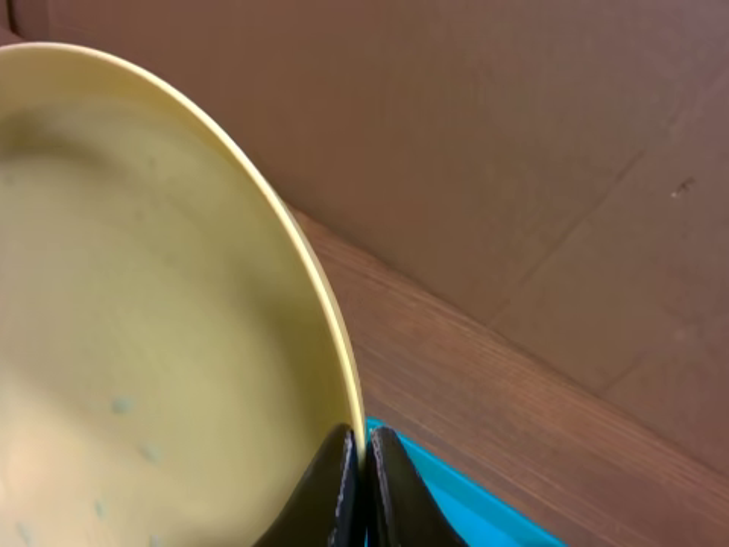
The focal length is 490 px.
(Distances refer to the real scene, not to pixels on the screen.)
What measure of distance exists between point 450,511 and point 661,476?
25.1cm

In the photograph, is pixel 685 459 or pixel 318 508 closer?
pixel 318 508

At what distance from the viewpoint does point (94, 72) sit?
0.394 feet

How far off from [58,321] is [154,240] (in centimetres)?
4.4

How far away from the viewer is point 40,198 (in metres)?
0.141

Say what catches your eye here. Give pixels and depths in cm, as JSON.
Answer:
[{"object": "round yellow-green plastic plate", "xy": [107, 335], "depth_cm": 13.4}]

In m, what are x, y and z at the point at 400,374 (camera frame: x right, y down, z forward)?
(0.034, 0.095, 0.464)

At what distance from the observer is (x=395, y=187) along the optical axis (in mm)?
506

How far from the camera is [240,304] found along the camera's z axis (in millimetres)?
115

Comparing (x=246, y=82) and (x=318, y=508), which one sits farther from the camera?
(x=246, y=82)

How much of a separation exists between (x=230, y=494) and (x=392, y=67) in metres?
0.401

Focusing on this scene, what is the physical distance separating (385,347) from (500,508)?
0.170m

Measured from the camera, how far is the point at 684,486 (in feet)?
1.621

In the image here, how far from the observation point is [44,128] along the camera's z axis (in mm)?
135

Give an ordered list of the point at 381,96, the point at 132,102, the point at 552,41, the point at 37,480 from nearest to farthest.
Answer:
the point at 132,102 → the point at 37,480 → the point at 552,41 → the point at 381,96

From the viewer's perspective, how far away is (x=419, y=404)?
1.473 feet

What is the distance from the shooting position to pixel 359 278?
1.732 ft

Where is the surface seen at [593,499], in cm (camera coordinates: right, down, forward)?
(20.7, 20.4, 44.6)
